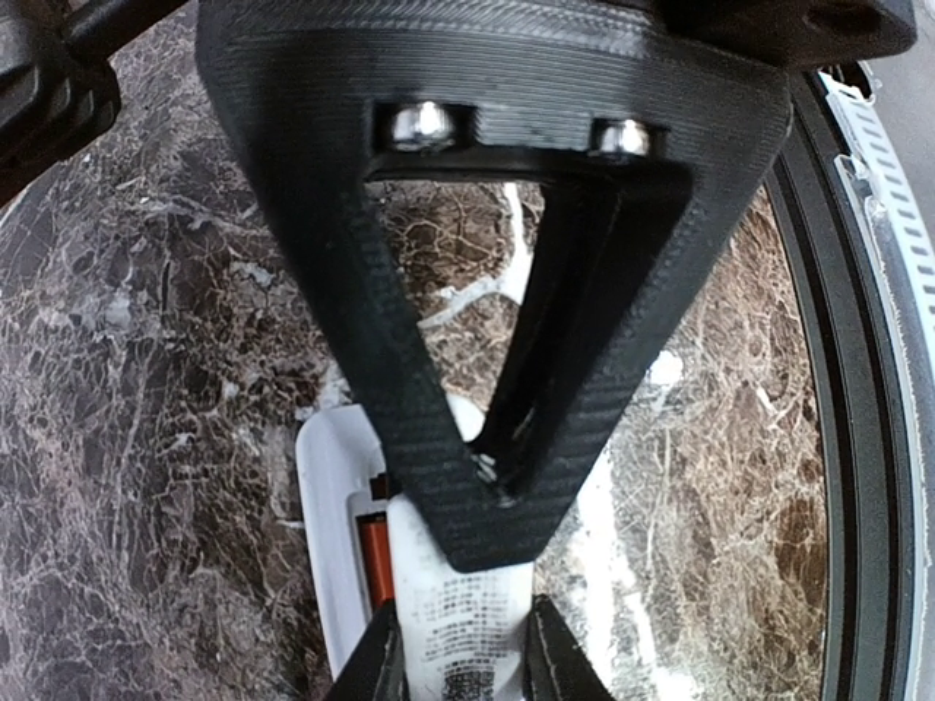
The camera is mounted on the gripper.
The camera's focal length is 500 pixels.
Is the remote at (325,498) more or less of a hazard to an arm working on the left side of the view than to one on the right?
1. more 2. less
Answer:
1
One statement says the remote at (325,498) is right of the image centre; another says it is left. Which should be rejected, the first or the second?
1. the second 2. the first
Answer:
2
